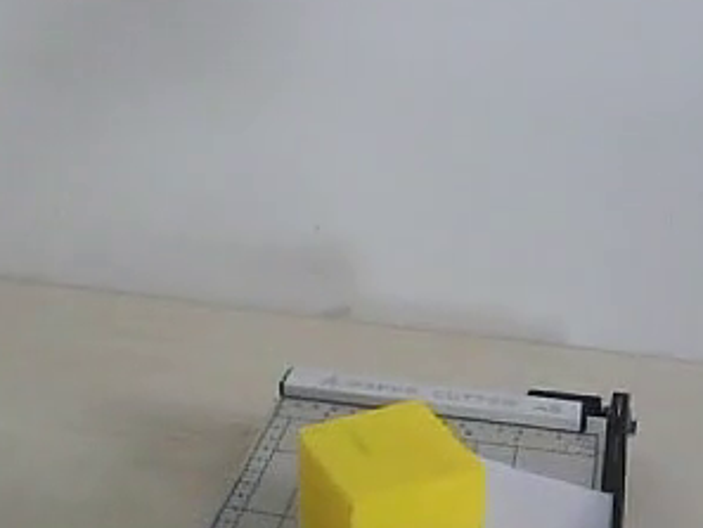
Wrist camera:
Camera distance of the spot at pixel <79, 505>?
62.0 centimeters.
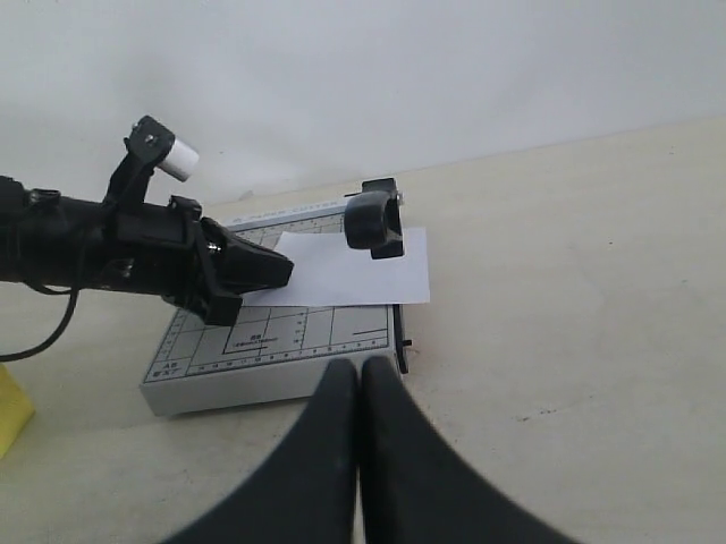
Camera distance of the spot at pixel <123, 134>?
67.7 centimeters.
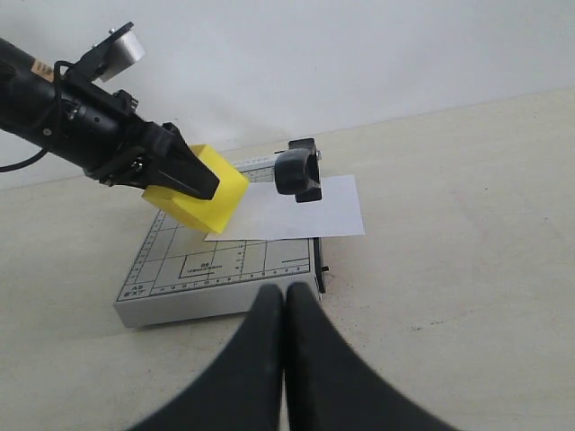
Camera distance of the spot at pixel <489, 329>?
32.7 centimeters.
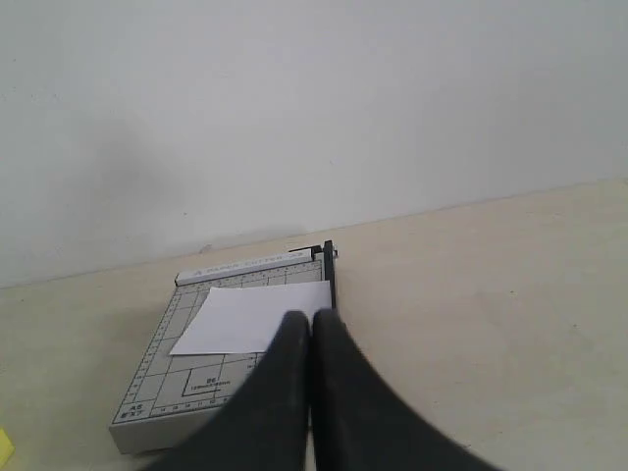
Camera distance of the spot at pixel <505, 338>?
43.0 centimeters.
